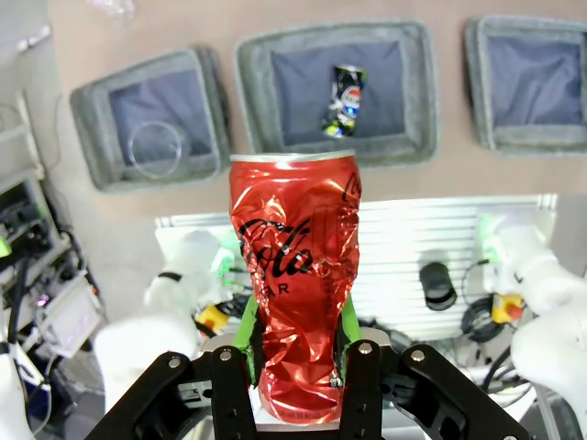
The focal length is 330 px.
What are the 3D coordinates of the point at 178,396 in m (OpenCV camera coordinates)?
(-0.036, 0.054, 0.093)

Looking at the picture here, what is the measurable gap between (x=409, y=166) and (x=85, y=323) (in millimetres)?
2589

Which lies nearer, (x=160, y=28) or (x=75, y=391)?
(x=160, y=28)

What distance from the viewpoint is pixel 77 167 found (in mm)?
1754

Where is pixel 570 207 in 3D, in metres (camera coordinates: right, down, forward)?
(1.479, -0.107, 1.332)

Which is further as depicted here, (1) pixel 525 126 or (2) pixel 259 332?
(1) pixel 525 126

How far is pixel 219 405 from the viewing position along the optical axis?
0.083 meters

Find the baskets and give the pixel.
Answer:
(335,151)

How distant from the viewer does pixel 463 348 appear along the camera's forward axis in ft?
2.960

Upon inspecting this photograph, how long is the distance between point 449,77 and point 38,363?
2.964m

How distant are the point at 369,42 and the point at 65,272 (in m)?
2.464

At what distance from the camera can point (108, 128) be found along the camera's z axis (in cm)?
59.0

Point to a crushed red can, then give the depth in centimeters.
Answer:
[295,276], 11.9 centimeters

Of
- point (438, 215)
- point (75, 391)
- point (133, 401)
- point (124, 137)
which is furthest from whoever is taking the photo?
point (75, 391)

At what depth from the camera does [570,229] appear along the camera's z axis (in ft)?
4.546

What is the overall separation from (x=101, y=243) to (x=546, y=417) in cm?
241.9

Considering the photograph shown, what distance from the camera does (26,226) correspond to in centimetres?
165.9

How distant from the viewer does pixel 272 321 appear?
12.4cm

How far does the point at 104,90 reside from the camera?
1.811 ft
